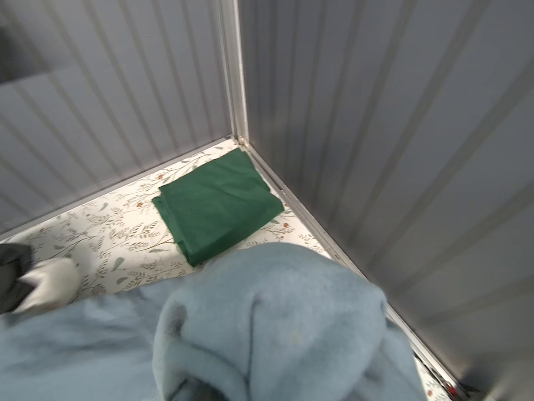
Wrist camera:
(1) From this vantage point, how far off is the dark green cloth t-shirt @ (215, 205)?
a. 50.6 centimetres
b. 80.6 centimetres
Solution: a
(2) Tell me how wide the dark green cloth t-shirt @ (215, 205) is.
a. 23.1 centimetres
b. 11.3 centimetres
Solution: a
